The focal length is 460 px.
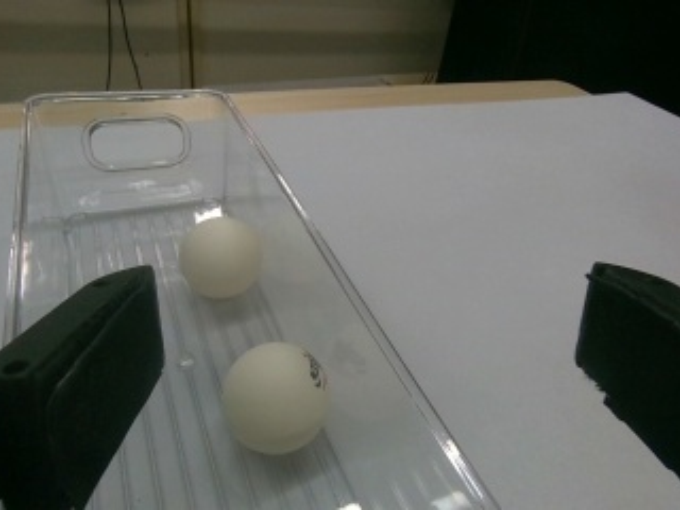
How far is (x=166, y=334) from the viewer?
8.48 inches

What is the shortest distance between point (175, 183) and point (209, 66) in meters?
1.292

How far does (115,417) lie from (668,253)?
1.265ft

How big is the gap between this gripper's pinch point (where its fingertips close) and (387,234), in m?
0.194

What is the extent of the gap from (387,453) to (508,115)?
1.378ft

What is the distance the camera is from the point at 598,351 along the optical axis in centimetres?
8.6

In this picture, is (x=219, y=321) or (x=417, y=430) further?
(x=219, y=321)

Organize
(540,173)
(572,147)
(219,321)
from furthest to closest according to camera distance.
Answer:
(572,147) > (540,173) > (219,321)

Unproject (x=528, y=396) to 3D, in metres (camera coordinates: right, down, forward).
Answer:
(0.090, 0.068, 0.224)

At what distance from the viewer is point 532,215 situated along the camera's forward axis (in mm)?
353

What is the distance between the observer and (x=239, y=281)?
0.714 ft

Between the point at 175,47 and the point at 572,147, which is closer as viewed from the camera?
the point at 572,147

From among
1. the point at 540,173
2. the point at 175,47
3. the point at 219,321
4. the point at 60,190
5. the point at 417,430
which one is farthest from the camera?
the point at 175,47

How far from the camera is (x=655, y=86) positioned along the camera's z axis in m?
1.057

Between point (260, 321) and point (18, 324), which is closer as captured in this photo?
point (18, 324)

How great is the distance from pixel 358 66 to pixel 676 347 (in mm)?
1727

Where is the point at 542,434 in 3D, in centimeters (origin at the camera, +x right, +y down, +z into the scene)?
(9.1, 8.1, 21.0)

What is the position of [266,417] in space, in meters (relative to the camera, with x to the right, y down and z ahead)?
(-0.025, 0.056, 0.158)

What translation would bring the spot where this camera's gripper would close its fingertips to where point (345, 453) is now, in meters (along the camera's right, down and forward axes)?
(-0.003, 0.073, 0.072)

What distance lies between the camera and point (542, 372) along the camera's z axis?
237mm

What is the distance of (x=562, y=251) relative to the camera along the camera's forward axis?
1.060ft

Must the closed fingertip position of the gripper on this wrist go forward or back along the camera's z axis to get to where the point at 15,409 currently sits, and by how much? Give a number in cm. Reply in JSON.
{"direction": "back", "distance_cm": 5.8}

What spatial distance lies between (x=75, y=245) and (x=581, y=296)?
0.299 m

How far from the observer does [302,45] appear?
1517 millimetres

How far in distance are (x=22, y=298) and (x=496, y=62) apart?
147.3 centimetres

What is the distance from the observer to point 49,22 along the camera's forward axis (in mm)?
1163

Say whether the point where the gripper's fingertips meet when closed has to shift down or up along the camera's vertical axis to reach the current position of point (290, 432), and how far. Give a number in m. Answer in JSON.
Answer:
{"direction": "down", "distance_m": 0.054}
